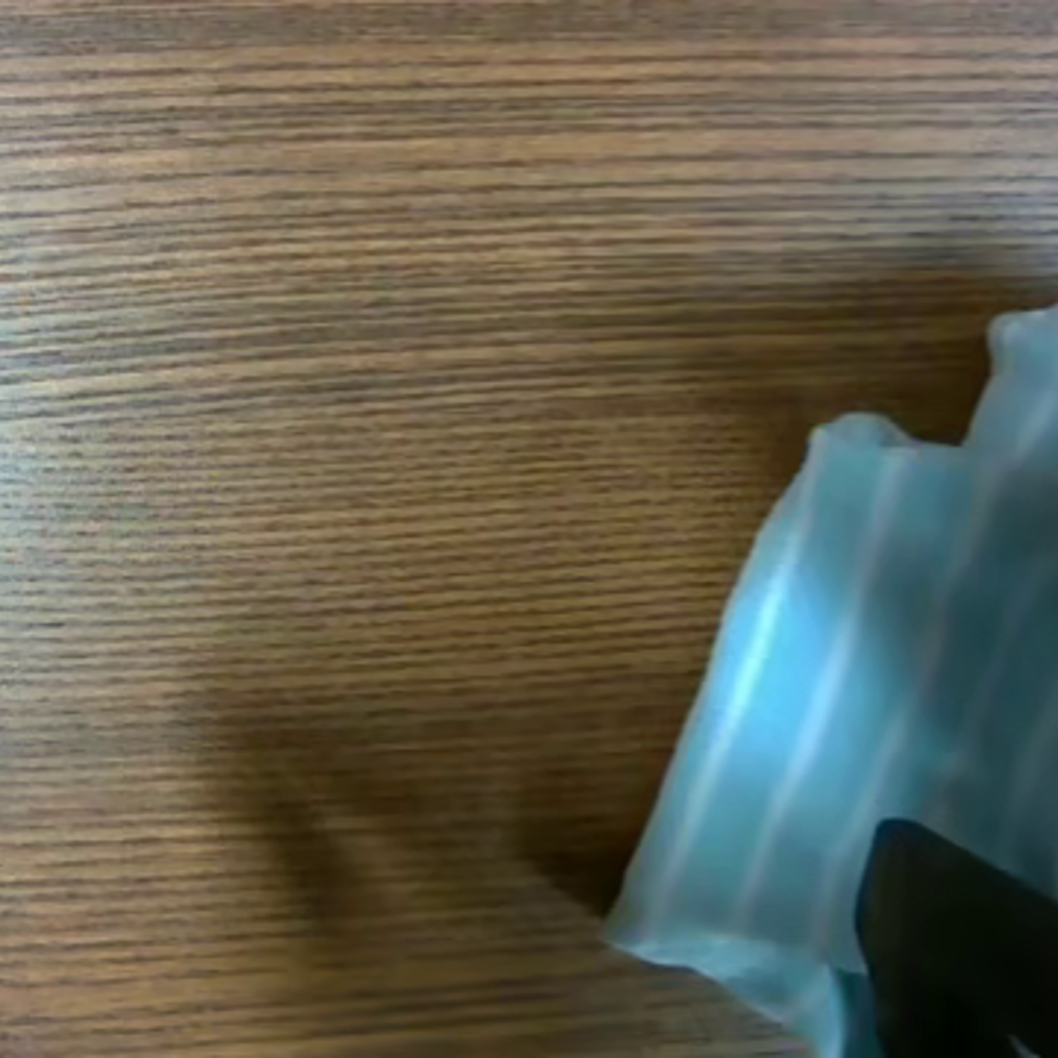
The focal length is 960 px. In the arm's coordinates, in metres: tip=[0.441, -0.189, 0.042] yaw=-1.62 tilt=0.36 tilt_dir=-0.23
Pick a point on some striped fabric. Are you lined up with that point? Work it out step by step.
Striped fabric: pixel (1030, 656)
Going straight down, the gripper lands at: (379, 718)
Error right in the image ≈ 0.069 m
Error up in the image ≈ 0.019 m
Image right, in the arm's axes = (cos(yaw), sin(yaw)) = (cos(-1.62), sin(-1.62)) = (-0.049, -0.999)
Image up, in the arm's axes = (-sin(yaw), cos(yaw)) = (0.999, -0.049)
Move = error right × image right + error up × image up = 0.069 × (-0.049, -0.999) + 0.019 × (0.999, -0.049) = (0.016, -0.070) m
Goal = tip + move = (0.441, -0.189) + (0.016, -0.070) = (0.457, -0.259) m
Length of the move = √(0.016² + (-0.070)²) = 0.072 m
Lined up (within 0.02 m)? 0.072 ≥ 0.02, so no
